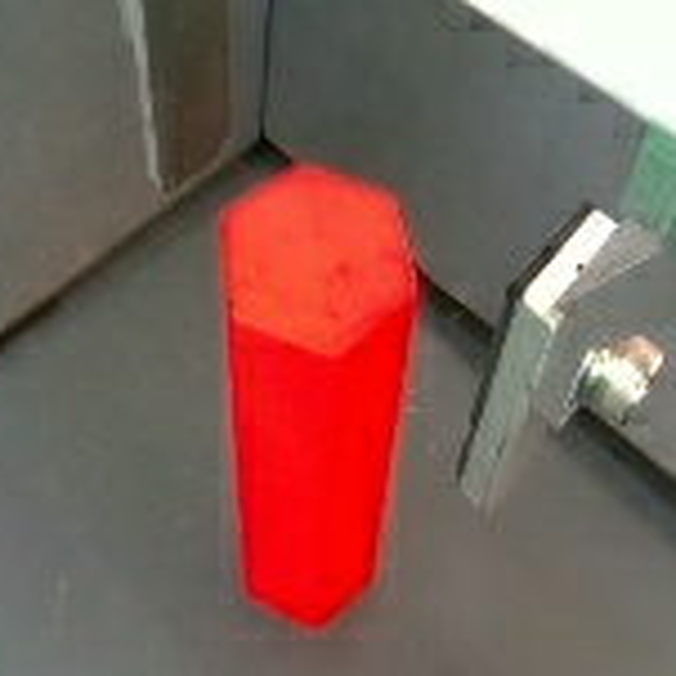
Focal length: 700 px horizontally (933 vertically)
Input: Say whether pixel <539, 158> sits closer to the lens than pixel <181, 651> does. Return a boolean.
Output: False
Input: what is distance between pixel <158, 620> and pixel <297, 118>
Output: ~0.196 m
Input: Estimate how far from the lens pixel <297, 118> is.
Output: It's about 0.345 m away.
Input: Seen from the camera, which is farther off, pixel <158, 620> or pixel <306, 118>?
Output: Pixel <306, 118> is more distant.
